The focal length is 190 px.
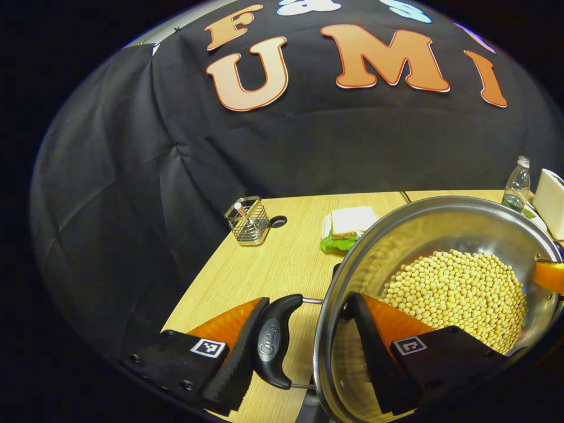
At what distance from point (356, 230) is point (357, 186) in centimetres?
26.6

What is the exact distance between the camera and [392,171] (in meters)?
0.474

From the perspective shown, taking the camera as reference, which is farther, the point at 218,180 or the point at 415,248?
the point at 218,180

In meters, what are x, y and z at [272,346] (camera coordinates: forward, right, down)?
(0.080, -0.009, 0.088)

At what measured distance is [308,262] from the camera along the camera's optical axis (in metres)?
0.372

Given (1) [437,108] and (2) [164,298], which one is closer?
(1) [437,108]

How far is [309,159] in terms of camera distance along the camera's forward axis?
55.0 centimetres

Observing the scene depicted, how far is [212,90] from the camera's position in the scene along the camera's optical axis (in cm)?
46.2

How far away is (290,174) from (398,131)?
1.232 ft

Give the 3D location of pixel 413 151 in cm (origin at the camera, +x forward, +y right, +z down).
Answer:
(40.5, 36.7, -19.7)

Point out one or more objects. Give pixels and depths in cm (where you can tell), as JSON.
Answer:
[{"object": "black handle", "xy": [272, 346], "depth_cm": 8.0}, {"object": "sandwich", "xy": [347, 226], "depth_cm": 36.7}, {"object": "wire holder", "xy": [247, 220]}, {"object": "steel pot", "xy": [447, 235], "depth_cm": 14.8}]

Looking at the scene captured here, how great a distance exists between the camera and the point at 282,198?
659 mm

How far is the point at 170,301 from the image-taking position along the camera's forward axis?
1.765ft

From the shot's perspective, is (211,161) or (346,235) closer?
(346,235)

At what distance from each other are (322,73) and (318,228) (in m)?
0.476

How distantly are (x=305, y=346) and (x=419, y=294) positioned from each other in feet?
0.635

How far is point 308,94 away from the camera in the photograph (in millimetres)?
406

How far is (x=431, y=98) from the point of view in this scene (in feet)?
0.909
